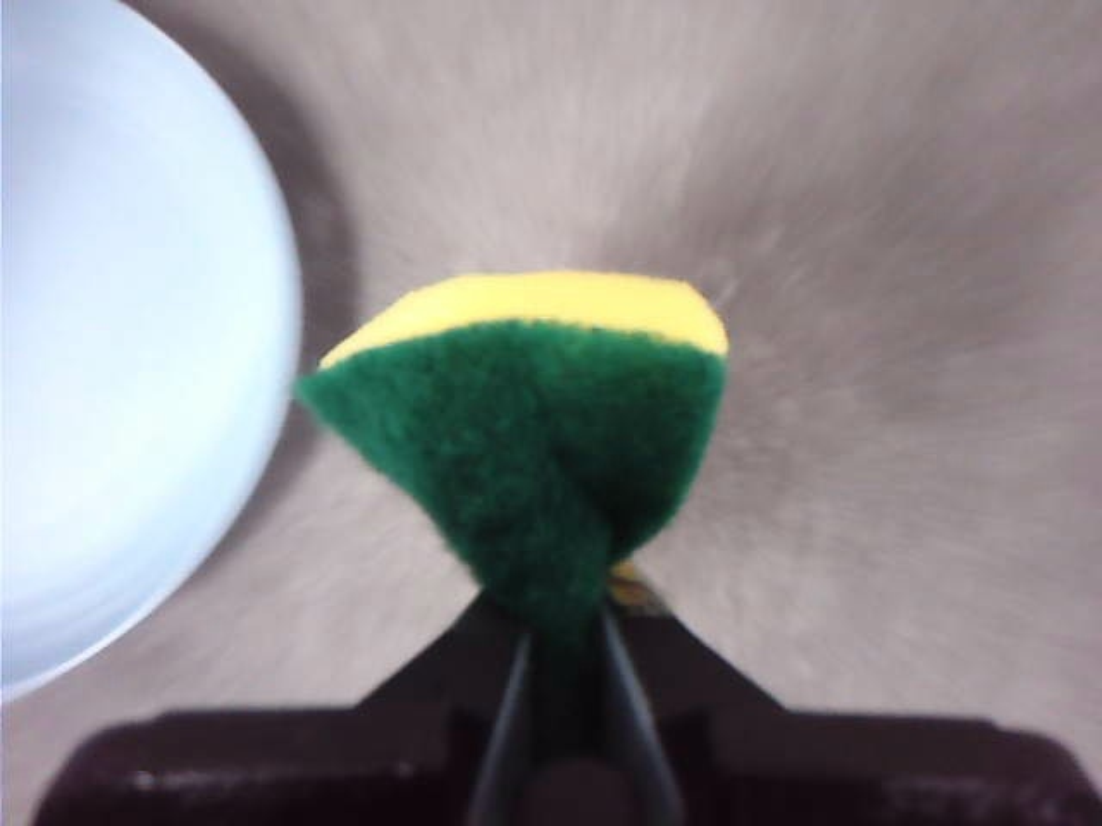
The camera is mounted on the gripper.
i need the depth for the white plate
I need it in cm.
approx. 21.9 cm
